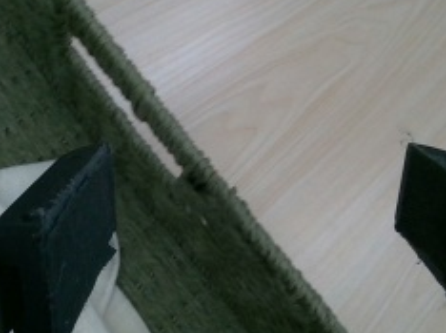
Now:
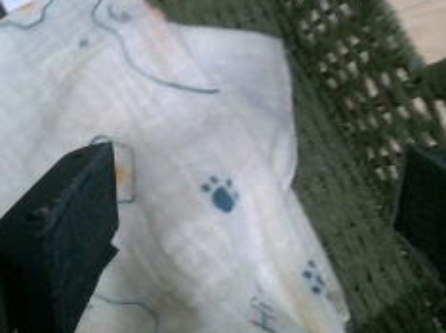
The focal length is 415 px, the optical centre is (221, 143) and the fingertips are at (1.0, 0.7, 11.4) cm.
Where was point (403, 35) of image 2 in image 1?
[153, 158]
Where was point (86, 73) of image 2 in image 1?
out of view
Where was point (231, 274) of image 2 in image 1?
out of view
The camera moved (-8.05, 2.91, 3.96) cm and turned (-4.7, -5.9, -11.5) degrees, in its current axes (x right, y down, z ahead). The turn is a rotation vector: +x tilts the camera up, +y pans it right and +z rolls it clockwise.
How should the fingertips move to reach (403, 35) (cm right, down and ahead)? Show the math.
In image 1: (153, 158)
Lens distortion: small
Without the rotation = (153, 158) rotated by (4.7, 5.9, 11.5) degrees = (198, 115)
Shift in x = 198 - 403 = -205 px
Pixels from centre = 198 - 221 = -23 px
Depth = (focal length * move right - pixels from centre * move ahead) / shift = (415 * (-8.05) - (-23) * 3.96) / (-205) = (-3340.75 - (-91.08)) / (-205) = -3249.67 / (-205) = 15.9 cm
Right of the camera = (x - centre x) * depth / focal length = (403 - 221) * 15.9 / 415 = 7.0 cm
Down from the camera = (y - centre y) * depth / focal length = (35 - 143) * 15.9 / 415 = -4.1 cm
From the fingertips = (right, down, depth) - fingertips = (7.0, -4.1, 15.9) - (1.0, 0.7, 11.4) = (6.0, -4.8, 4.5) cm
If I closed now, would that point be between the fingertips? no
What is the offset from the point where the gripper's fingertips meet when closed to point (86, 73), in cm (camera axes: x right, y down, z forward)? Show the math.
In image 1: out of view, so can't triangulate
Depth by eye ≈ 16.4 cm
Right of the camera = (x - centre x) * depth / focal length = (86 - 221) * 16.4 / 415 = -5.3 cm
Down from the camera = (y - centre y) * depth / focal length = (73 - 143) * 16.4 / 415 = -2.8 cm
From the fingertips = (right, down, depth) - fingertips = (-5.3, -2.8, 16.4) - (1.0, 0.7, 11.4) = (-6.3, -3.5, 5.0) cm
If I closed now, would that point be between the fingertips? no
